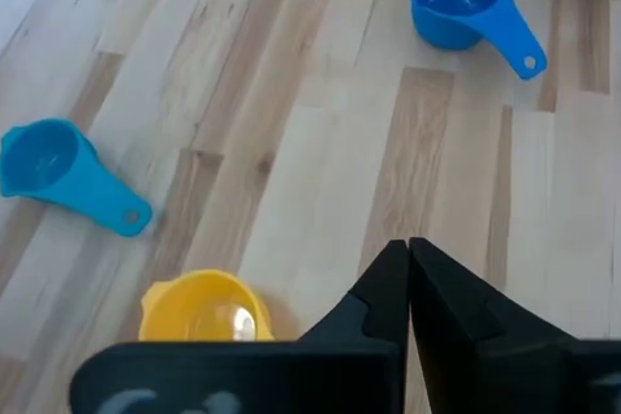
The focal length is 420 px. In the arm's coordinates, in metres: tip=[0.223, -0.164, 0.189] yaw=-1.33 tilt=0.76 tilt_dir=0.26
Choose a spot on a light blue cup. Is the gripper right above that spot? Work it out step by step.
Light blue cup: pixel (48, 168)
Going straight down, the gripper lands at: (389, 327)
Offset right in the picture ≈ -0.285 m
Offset up in the picture ≈ 0.130 m
Picture right, in the arm's axes = (cos(yaw), sin(yaw)) = (cos(-1.33), sin(-1.33)) = (0.238, -0.971)
Picture up, in the arm's axes = (-sin(yaw), cos(yaw)) = (0.971, 0.238)
Move = offset right · picture right + offset up · picture up = -0.285 · (0.238, -0.971) + 0.130 · (0.971, 0.238) = (0.058, 0.308) m
Goal = tip + move = (0.223, -0.164) + (0.058, 0.308) = (0.281, 0.144) m
Distance to move = √(0.058² + 0.308²) = 0.313 m
Lined up (within 0.02 m)? 0.313 ≥ 0.02, so no
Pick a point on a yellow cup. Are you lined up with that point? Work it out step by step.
Yellow cup: pixel (202, 307)
Going straight down, the gripper lands at: (389, 327)
Offset right in the picture ≈ -0.132 m
Offset up in the picture ≈ 0.014 m
Picture right, in the arm's axes = (cos(yaw), sin(yaw)) = (cos(-1.33), sin(-1.33)) = (0.238, -0.971)
Picture up, in the arm's axes = (-sin(yaw), cos(yaw)) = (0.971, 0.238)
Move = offset right · picture right + offset up · picture up = -0.132 · (0.238, -0.971) + 0.014 · (0.971, 0.238) = (-0.018, 0.132) m
Goal = tip + move = (0.223, -0.164) + (-0.018, 0.132) = (0.205, -0.032) m
Distance to move = √((-0.018)² + 0.132²) = 0.133 m
Lined up (within 0.02 m)? 0.133 ≥ 0.02, so no
